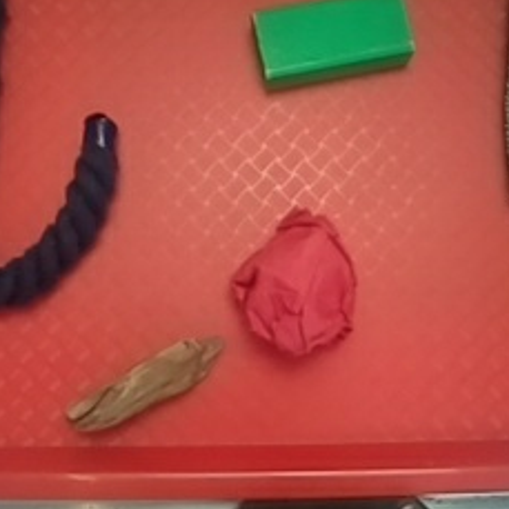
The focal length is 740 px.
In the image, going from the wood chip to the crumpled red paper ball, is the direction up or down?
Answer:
up
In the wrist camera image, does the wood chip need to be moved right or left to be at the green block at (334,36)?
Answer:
right
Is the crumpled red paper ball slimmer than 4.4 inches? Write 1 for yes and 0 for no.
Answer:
1
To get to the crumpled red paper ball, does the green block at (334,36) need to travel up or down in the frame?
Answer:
down
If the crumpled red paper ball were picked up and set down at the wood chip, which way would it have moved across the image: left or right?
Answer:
left
